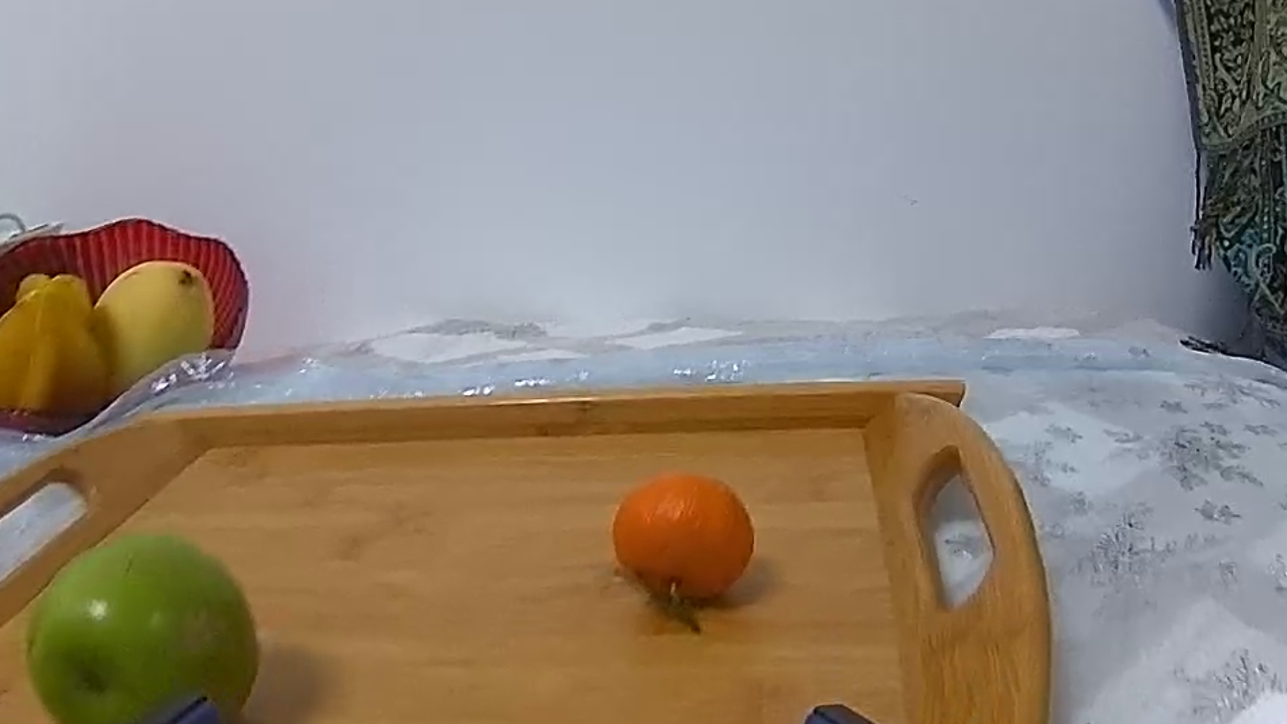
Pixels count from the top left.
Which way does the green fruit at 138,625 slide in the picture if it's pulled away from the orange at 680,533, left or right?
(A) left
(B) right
A
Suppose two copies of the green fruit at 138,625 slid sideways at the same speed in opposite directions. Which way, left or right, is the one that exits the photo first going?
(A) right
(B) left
B
